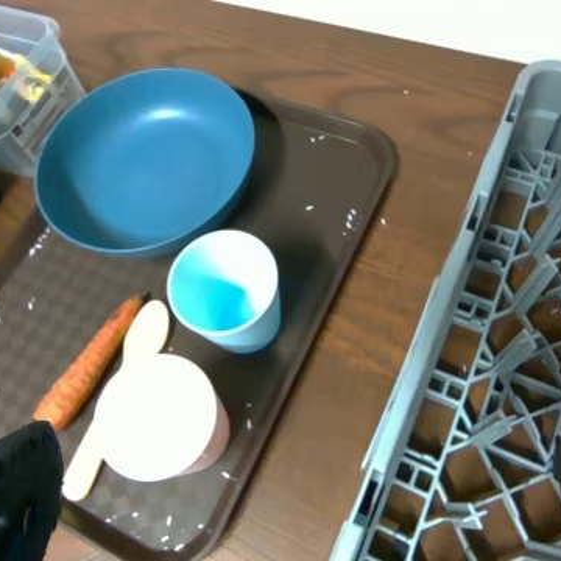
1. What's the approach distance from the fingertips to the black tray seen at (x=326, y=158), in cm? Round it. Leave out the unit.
41
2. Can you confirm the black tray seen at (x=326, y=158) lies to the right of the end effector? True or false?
True.
